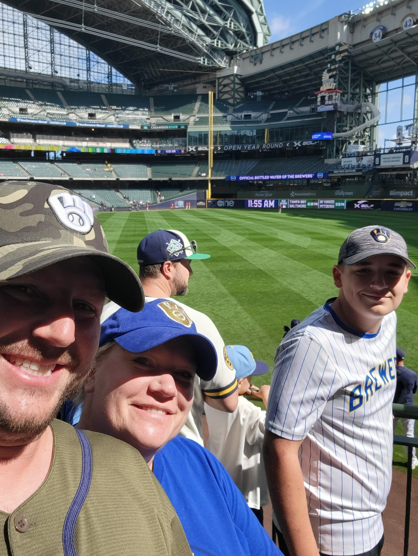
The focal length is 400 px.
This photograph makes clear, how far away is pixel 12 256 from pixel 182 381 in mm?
867

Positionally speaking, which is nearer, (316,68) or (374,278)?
(374,278)

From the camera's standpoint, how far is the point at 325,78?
53665mm

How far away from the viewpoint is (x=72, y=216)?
132cm

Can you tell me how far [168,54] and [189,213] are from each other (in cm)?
3183

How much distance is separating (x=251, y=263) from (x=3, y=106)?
57.0 meters

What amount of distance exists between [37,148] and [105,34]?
18535 millimetres

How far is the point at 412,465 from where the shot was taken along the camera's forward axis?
171 inches

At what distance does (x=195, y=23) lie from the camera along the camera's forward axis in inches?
2299

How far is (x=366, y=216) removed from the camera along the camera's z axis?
32.0 m

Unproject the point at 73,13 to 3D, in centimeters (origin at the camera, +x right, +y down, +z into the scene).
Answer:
(-1906, -3718, 5429)

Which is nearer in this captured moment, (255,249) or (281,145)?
(255,249)

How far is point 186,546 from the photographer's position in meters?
1.27

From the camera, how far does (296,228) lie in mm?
24917

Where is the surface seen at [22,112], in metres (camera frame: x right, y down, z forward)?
(-27.62, -24.58, 57.58)

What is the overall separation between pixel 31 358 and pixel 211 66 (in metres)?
69.8

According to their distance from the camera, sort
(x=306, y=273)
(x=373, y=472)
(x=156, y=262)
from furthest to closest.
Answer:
1. (x=306, y=273)
2. (x=156, y=262)
3. (x=373, y=472)

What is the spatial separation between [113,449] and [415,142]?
189 ft

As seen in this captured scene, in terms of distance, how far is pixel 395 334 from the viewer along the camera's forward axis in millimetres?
2610

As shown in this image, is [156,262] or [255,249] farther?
[255,249]

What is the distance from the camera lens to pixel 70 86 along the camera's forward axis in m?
66.0

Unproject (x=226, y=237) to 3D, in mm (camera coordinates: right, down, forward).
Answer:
(946, -2205, 21455)

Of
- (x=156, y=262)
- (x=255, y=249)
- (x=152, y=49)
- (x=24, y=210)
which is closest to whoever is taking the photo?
(x=24, y=210)
